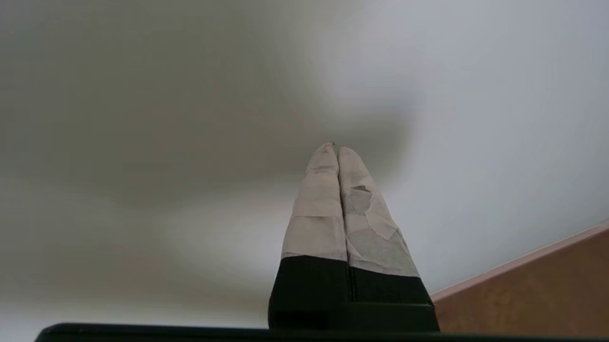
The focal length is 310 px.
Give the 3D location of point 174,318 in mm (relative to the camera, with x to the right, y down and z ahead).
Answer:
(-156, 173, 358)

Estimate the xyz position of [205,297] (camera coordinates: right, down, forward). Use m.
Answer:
(-0.115, 0.144, 0.349)

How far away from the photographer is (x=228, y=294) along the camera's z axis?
35.9 centimetres

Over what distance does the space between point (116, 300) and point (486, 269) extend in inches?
28.29

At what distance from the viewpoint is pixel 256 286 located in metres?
0.368

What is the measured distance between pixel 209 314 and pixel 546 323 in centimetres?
76.2

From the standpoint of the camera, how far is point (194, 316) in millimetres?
373

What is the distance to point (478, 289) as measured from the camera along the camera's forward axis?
0.756 meters

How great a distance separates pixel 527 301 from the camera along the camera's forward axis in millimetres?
721

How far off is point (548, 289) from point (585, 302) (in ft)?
0.232

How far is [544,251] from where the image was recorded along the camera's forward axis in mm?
739

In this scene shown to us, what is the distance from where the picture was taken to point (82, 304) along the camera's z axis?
285mm

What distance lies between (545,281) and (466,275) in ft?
0.781

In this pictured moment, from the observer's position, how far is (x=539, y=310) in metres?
0.707

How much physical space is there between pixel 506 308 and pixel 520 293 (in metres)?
0.051

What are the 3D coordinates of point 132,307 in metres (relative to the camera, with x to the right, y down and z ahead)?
(-0.182, 0.142, 0.316)

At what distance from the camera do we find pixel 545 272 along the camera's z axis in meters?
0.742
